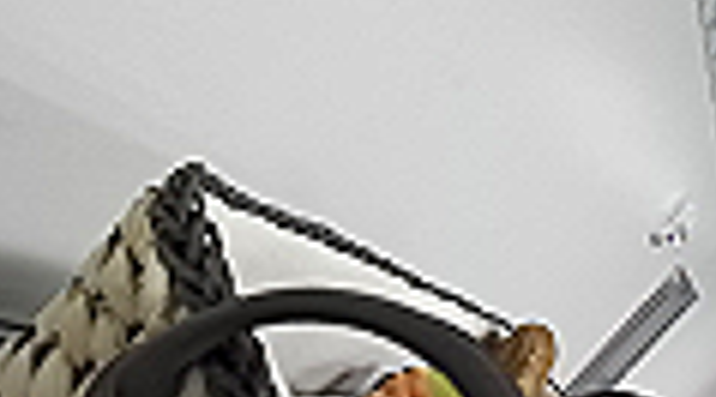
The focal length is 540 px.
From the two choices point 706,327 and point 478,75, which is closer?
point 478,75

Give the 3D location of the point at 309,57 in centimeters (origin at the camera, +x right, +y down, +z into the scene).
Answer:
(-4.5, -13.5, 52.2)

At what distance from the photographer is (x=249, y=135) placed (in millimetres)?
535

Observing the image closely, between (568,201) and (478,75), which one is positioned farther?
(568,201)

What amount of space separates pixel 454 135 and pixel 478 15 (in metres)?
0.151

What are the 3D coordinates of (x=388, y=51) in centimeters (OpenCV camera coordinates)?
(3.2, -15.3, 56.2)

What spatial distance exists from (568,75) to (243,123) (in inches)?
18.39

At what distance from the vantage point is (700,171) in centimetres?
122.0

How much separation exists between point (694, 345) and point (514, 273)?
1873 mm

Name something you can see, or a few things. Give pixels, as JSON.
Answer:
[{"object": "dark loop handle", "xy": [267, 315]}]

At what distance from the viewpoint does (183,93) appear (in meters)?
0.479

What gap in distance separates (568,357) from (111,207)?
1.303 meters

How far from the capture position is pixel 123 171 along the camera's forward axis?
0.492m

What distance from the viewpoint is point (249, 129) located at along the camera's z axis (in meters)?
0.532

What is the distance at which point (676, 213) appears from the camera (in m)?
1.256

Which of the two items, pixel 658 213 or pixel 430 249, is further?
pixel 658 213

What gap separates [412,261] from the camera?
0.797 m

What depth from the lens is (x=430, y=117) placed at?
645mm
